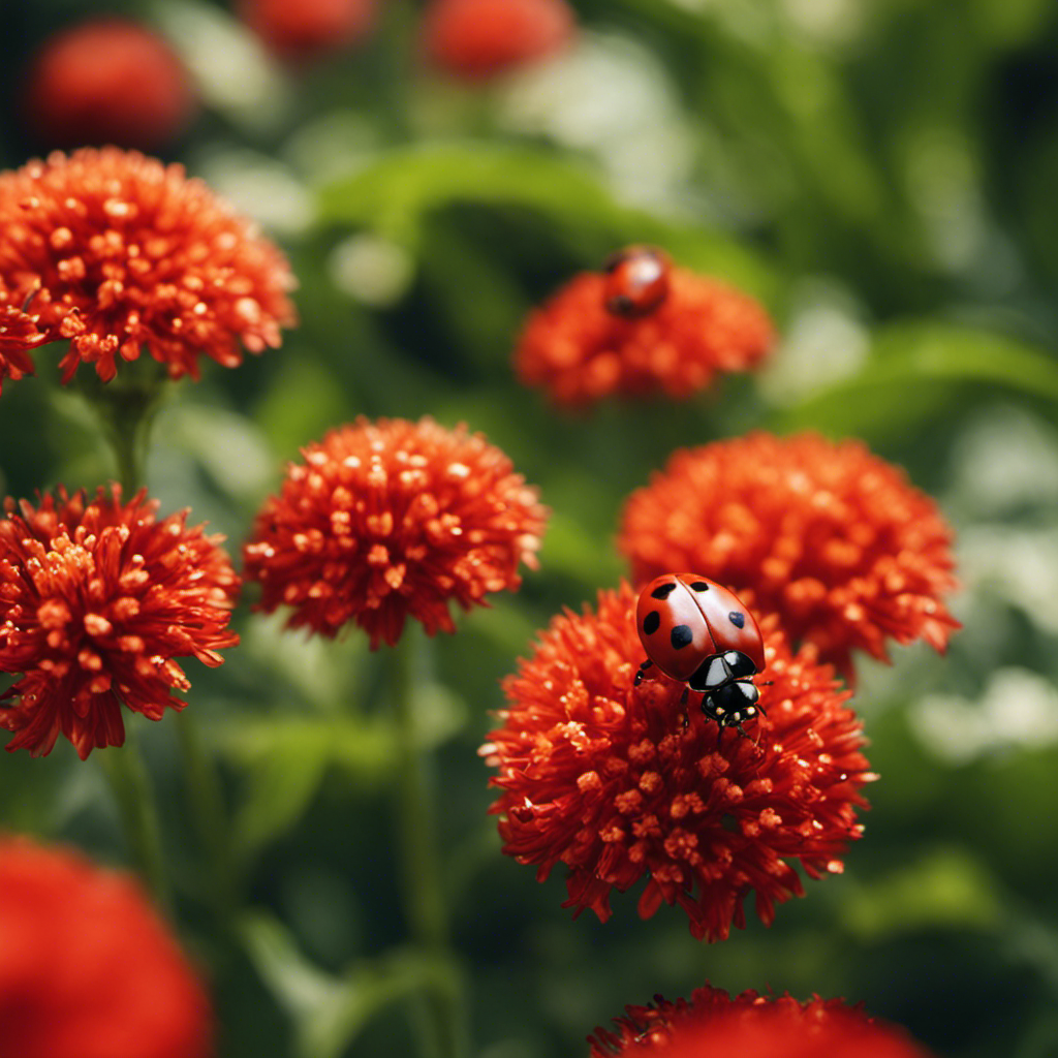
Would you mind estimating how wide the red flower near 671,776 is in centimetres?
1.6 centimeters
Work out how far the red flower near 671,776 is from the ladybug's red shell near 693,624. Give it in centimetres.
0.6 centimeters
